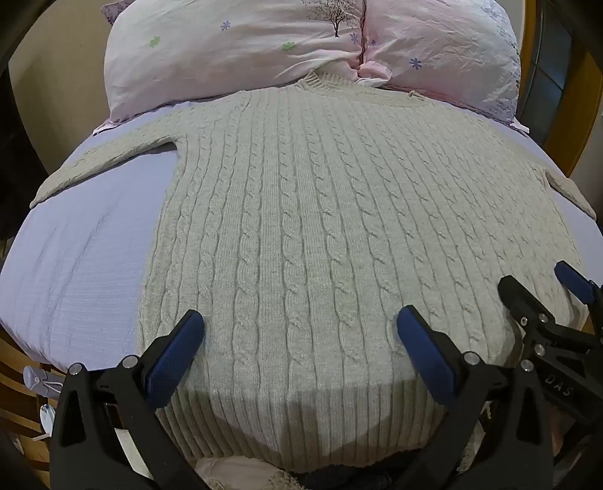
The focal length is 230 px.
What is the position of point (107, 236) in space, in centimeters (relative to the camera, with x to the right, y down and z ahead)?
(-16.3, -1.0, 14.7)

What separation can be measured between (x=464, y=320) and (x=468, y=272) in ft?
0.107

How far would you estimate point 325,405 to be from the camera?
0.266 feet

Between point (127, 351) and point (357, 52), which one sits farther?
point (357, 52)

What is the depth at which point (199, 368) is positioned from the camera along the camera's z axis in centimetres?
8.9

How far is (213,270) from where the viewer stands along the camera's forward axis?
120mm

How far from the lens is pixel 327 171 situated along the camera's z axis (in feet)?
0.551

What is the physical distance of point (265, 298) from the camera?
0.110 m

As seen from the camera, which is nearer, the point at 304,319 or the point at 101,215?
the point at 304,319

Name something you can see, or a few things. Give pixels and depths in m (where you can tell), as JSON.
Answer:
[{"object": "bed", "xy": [75, 256]}, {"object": "sweater", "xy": [301, 225], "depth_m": 0.138}]

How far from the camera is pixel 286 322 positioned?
0.339ft

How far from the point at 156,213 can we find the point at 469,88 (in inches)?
22.80

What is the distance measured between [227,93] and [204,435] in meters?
0.435

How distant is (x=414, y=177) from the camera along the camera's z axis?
16.7 cm

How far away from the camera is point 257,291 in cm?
11.2

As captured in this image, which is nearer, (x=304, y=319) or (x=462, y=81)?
(x=304, y=319)

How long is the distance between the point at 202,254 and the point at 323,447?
0.118 meters

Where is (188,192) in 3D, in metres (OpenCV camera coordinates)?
(-0.084, -0.042, 0.157)
